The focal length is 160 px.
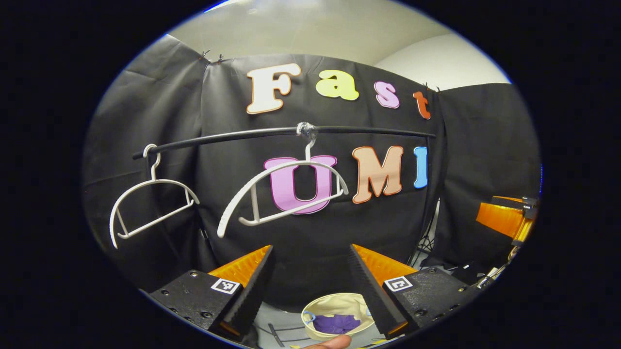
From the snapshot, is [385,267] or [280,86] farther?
[280,86]

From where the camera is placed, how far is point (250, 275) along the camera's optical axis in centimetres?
8.5

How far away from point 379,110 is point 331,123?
0.30m

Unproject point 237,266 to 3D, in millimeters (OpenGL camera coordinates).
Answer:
(-57, -79, -93)

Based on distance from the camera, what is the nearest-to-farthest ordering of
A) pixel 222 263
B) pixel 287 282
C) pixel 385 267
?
1. pixel 385 267
2. pixel 222 263
3. pixel 287 282

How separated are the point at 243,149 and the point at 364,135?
1.802 feet

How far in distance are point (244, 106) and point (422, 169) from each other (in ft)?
3.35

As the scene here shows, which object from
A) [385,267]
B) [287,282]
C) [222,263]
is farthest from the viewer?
[287,282]

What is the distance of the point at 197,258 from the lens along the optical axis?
1.467 ft

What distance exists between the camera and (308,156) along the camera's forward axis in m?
0.31

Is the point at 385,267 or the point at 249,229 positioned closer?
the point at 385,267

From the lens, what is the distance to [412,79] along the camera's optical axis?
32.65 inches

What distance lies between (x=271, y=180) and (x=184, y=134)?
44.9 centimetres

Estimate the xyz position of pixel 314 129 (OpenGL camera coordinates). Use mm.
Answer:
(7, 108, -296)

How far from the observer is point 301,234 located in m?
0.67

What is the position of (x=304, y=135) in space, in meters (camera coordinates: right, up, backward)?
(-0.011, 0.093, -0.295)

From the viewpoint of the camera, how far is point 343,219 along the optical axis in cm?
69.7

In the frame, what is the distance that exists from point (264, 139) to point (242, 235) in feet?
1.62

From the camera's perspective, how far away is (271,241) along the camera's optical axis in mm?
643

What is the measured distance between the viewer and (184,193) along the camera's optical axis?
0.45 m

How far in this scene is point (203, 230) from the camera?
1.737 feet

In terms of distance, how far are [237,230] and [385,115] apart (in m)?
0.97

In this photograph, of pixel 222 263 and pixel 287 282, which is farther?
pixel 287 282
